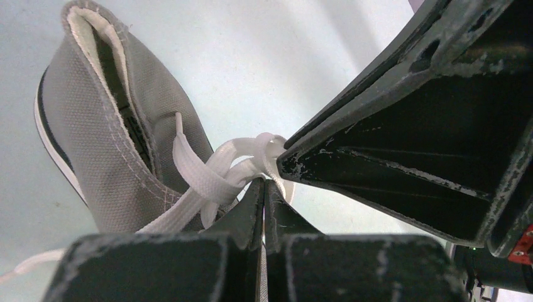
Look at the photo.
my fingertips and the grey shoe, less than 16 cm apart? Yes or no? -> Yes.
